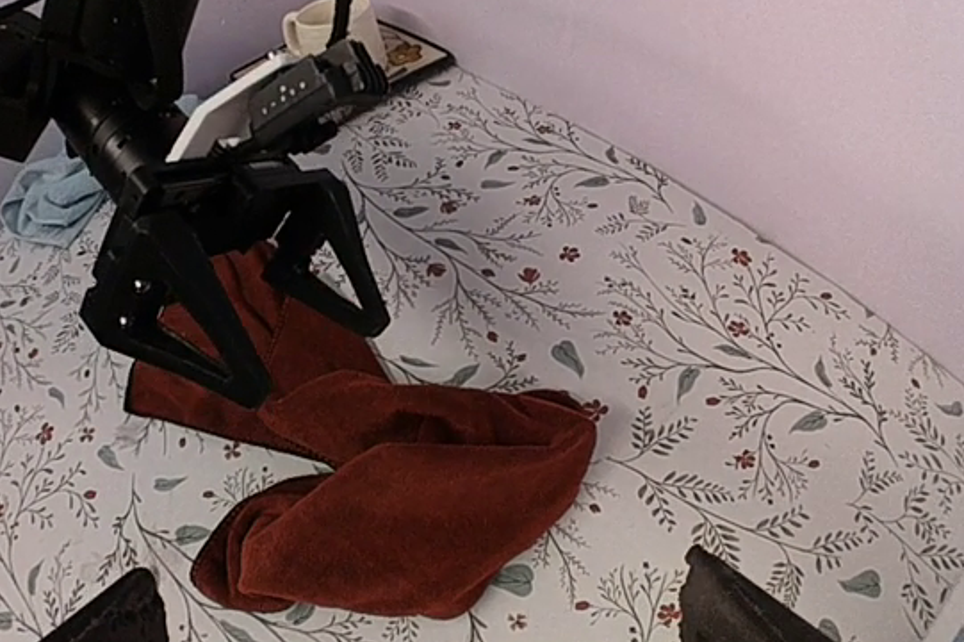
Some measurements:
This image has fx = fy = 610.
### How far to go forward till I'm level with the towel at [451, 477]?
17.5 centimeters

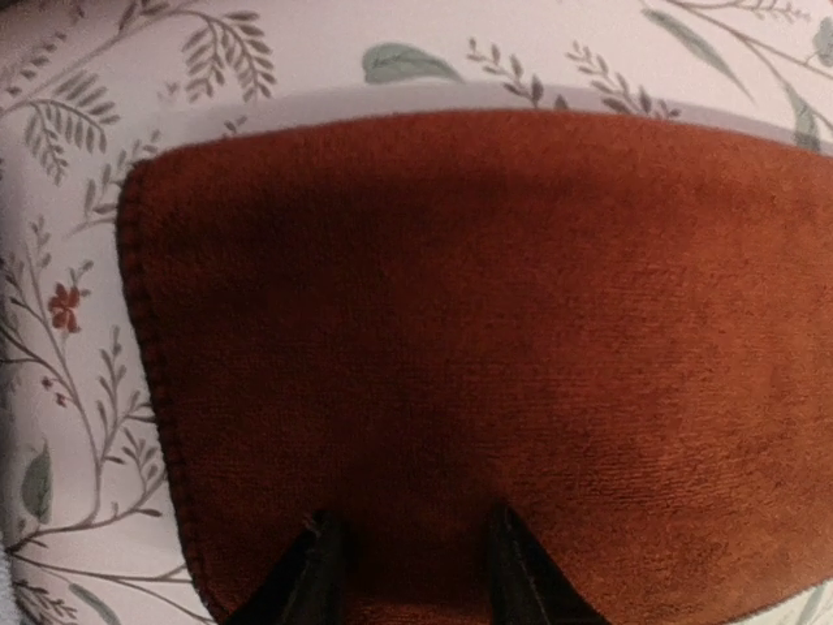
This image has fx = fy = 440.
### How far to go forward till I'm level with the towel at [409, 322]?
1.4 centimeters

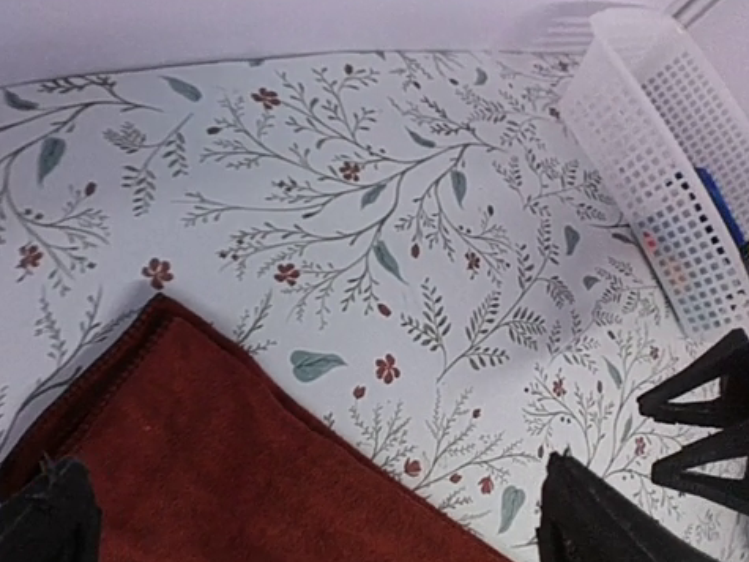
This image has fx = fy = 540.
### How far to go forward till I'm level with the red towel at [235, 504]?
8.8 centimeters

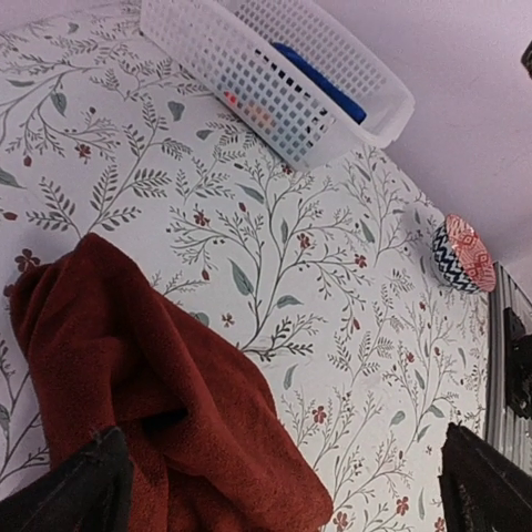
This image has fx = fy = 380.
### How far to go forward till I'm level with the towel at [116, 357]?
6.6 centimeters

